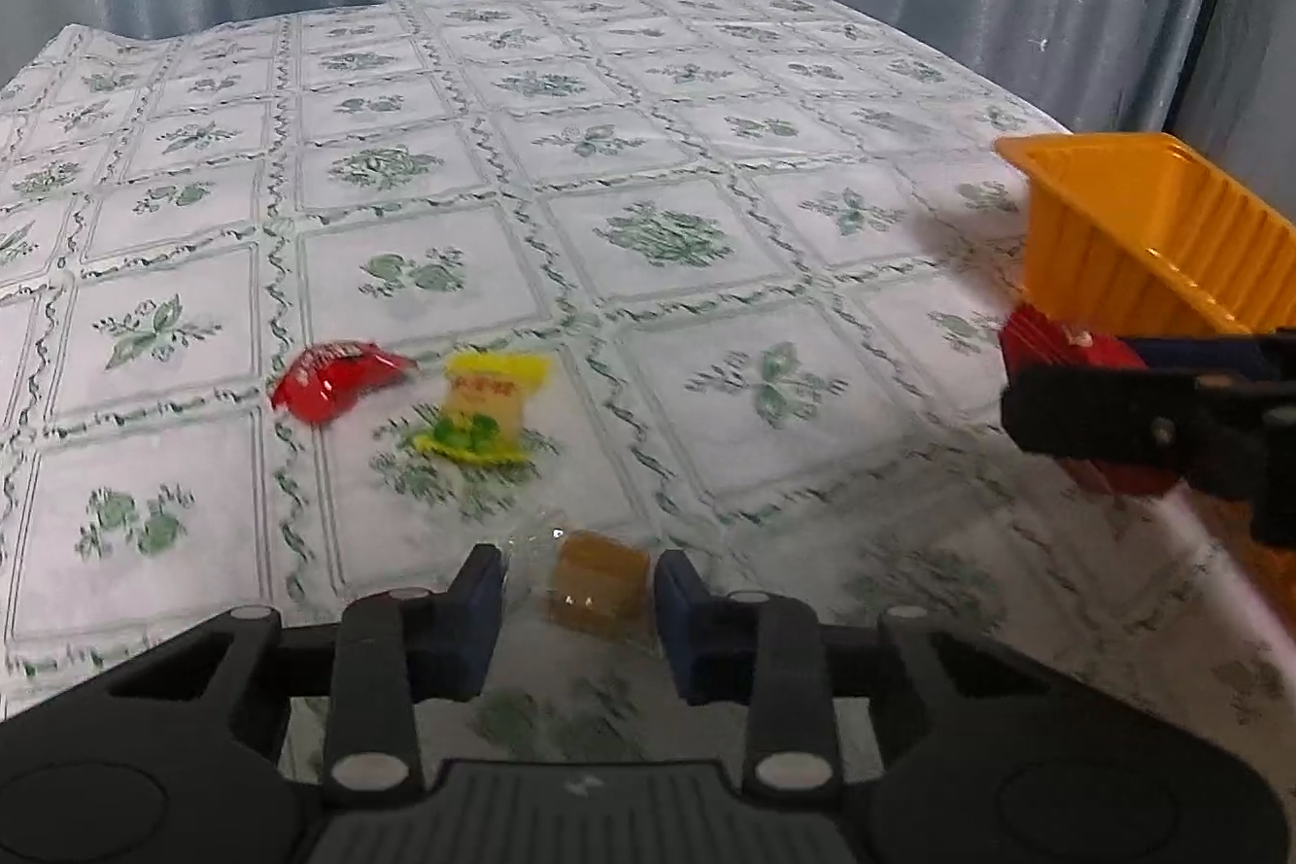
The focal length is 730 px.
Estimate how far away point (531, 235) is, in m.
0.280
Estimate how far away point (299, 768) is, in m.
0.132
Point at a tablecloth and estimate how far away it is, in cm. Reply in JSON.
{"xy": [699, 95], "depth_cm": 39.7}
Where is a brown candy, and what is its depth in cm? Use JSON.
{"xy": [593, 582], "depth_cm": 15.1}
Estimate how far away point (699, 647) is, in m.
0.099
